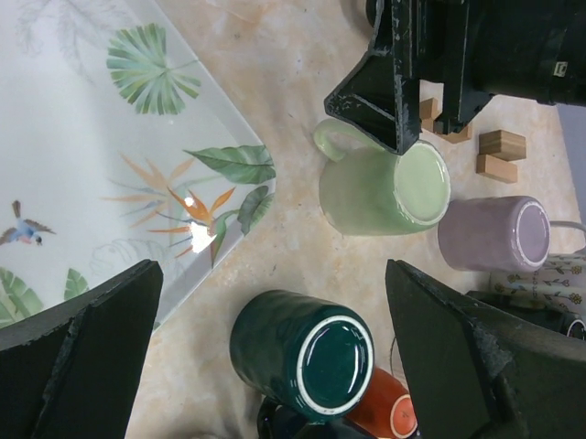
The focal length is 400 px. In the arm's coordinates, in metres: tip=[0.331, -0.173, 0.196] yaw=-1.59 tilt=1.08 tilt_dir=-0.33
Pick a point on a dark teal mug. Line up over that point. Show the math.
Dark teal mug: at (301, 342)
Going straight down, the gripper lands at: (157, 270)
Gap right in the image ≈ 0.079 m
Gap up in the image ≈ -0.048 m
Image right, in the arm's axes = (cos(yaw), sin(yaw)) = (cos(-1.59), sin(-1.59)) = (-0.019, -1.000)
Image up, in the arm's axes = (-sin(yaw), cos(yaw)) = (1.000, -0.019)
Move = gap right × image right + gap up × image up = 0.079 × (-0.019, -1.000) + (-0.048) × (1.000, -0.019) = (-0.050, -0.078) m
Goal = tip + move = (0.331, -0.173) + (-0.050, -0.078) = (0.281, -0.251) m
Length of the move = √((-0.050)² + (-0.078)²) = 0.093 m
Lined up already (within 0.02 m)? 0.093 ≥ 0.02, so no
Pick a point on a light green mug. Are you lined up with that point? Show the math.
Light green mug: at (385, 189)
Going straight down, the gripper lands at: (157, 270)
Gap right in the image ≈ 0.160 m
Gap up in the image ≈ 0.065 m
Image right, in the arm's axes = (cos(yaw), sin(yaw)) = (cos(-1.59), sin(-1.59)) = (-0.019, -1.000)
Image up, in the arm's axes = (-sin(yaw), cos(yaw)) = (1.000, -0.019)
Move = gap right × image right + gap up × image up = 0.160 × (-0.019, -1.000) + 0.065 × (1.000, -0.019) = (0.062, -0.161) m
Goal = tip + move = (0.331, -0.173) + (0.062, -0.161) = (0.393, -0.334) m
Length of the move = √(0.062² + (-0.161)²) = 0.173 m
Lined up (within 0.02 m)? 0.173 ≥ 0.02, so no
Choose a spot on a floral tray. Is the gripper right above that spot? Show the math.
Floral tray: at (75, 162)
Going straight down, the gripper lands at: (157, 270)
Gap right in the image ≈ -0.062 m
Gap up in the image ≈ 0.074 m
Image right, in the arm's axes = (cos(yaw), sin(yaw)) = (cos(-1.59), sin(-1.59)) = (-0.019, -1.000)
Image up, in the arm's axes = (-sin(yaw), cos(yaw)) = (1.000, -0.019)
Move = gap right × image right + gap up × image up = -0.062 × (-0.019, -1.000) + 0.074 × (1.000, -0.019) = (0.075, 0.061) m
Goal = tip + move = (0.331, -0.173) + (0.075, 0.061) = (0.406, -0.112) m
Length of the move = √(0.075² + 0.061²) = 0.097 m
Lined up (within 0.02 m)? 0.097 ≥ 0.02, so no
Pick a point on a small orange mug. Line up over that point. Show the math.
Small orange mug: at (383, 413)
Going straight down, the gripper lands at: (157, 270)
Gap right in the image ≈ 0.193 m
Gap up in the image ≈ -0.126 m
Image right, in the arm's axes = (cos(yaw), sin(yaw)) = (cos(-1.59), sin(-1.59)) = (-0.019, -1.000)
Image up, in the arm's axes = (-sin(yaw), cos(yaw)) = (1.000, -0.019)
Move = gap right × image right + gap up × image up = 0.193 × (-0.019, -1.000) + (-0.126) × (1.000, -0.019) = (-0.130, -0.191) m
Goal = tip + move = (0.331, -0.173) + (-0.130, -0.191) = (0.201, -0.364) m
Length of the move = √((-0.130)² + (-0.191)²) = 0.231 m
Lined up already (within 0.02 m)? 0.231 ≥ 0.02, so no
